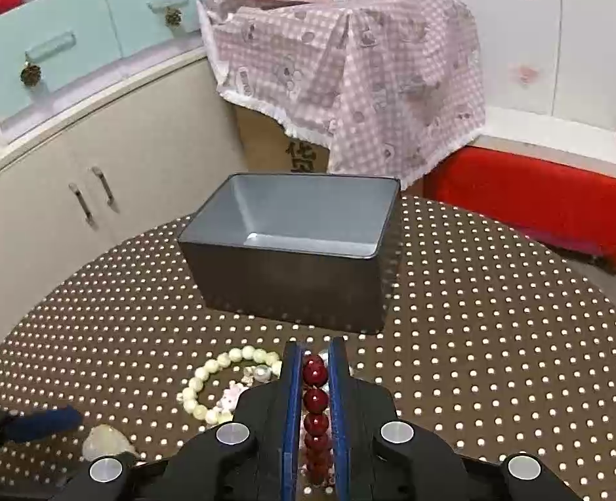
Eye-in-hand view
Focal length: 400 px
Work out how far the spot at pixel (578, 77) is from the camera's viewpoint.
112.7cm

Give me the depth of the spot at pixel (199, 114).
105.5cm

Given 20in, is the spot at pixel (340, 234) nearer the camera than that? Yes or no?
yes

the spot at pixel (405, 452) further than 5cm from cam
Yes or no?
yes

